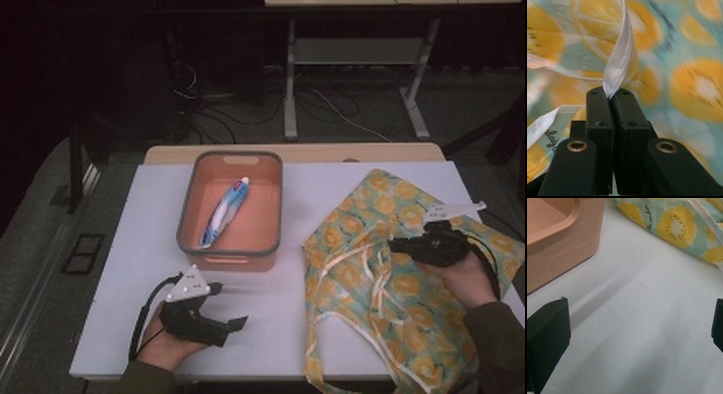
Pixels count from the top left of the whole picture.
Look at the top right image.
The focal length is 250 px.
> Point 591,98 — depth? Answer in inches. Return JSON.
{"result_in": 3.8}
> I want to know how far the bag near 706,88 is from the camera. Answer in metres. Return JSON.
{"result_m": 0.162}
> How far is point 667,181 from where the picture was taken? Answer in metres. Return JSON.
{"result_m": 0.060}
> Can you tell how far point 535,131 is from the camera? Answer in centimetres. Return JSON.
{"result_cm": 14.0}
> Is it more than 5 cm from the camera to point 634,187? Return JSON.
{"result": true}
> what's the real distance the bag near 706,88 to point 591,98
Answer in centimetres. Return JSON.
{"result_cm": 9.1}
